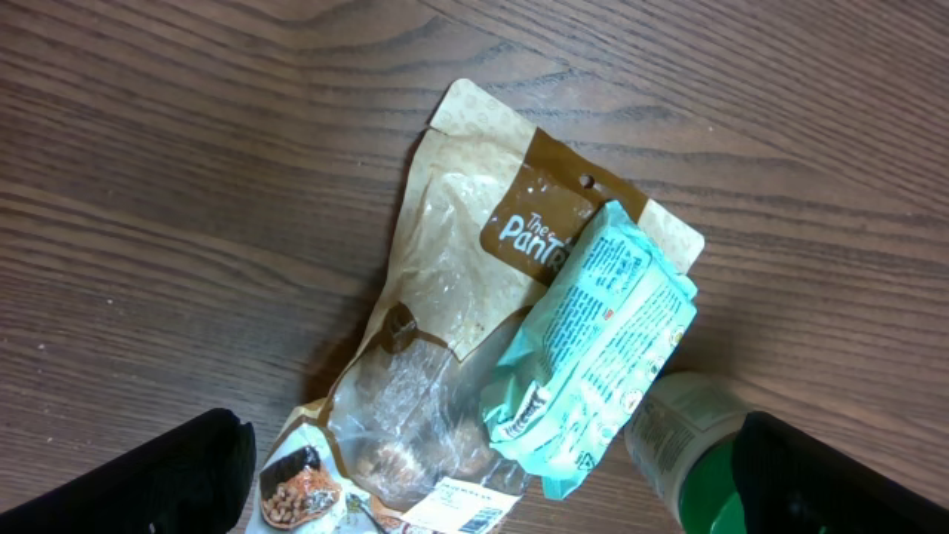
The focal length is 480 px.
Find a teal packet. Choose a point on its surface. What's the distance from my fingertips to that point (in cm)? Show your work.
Where the fingertips would meet: at (471, 437), depth ≈ 9.5 cm
Teal packet: at (582, 362), depth ≈ 21.4 cm
Forward = object depth - fingertip depth = 21.4 - 9.5 = 11.9 cm
Right of the fingertips ≈ 4.8 cm
Down from the fingertips ≈ 0.9 cm
Total distance = sqrt(forward^2 + right^2 + down^2) = sqrt(11.9^2 + 4.8^2 + 0.9^2) = 12.9 cm
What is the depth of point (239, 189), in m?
0.213
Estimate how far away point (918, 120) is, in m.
0.255
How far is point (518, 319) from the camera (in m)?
0.225
